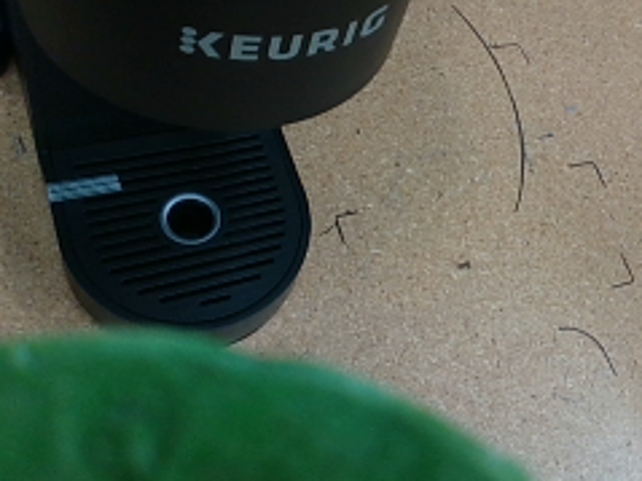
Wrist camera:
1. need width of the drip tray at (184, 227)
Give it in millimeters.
114 mm
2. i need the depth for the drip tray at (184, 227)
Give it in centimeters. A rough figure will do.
40 cm
